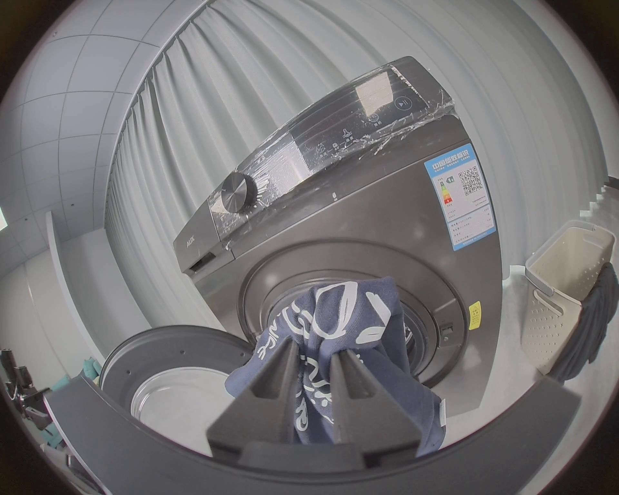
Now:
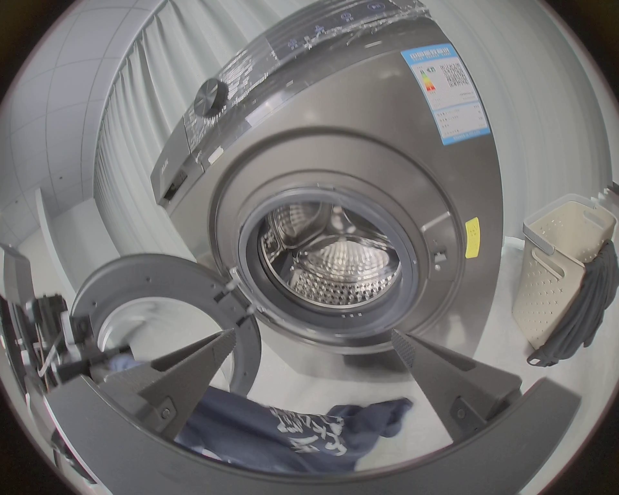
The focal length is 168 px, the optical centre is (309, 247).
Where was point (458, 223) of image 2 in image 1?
[463, 306]
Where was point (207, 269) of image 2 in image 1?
[236, 338]
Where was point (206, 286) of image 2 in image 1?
[236, 355]
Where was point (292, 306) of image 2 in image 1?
hidden
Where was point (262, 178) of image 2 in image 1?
[291, 272]
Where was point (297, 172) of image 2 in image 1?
[324, 271]
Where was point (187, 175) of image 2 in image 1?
[215, 256]
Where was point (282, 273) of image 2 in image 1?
hidden
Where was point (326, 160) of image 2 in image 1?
[350, 264]
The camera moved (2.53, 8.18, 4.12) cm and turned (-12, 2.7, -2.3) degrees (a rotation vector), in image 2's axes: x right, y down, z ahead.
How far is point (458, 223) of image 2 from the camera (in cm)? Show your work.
Match in image 1: (463, 306)
Lens distortion: too large to triangulate
Depth by eye ≈ 16.3 cm
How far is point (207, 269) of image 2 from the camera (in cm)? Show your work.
Match in image 1: (236, 338)
Lens distortion: too large to triangulate
Depth by eye ≈ 32.2 cm
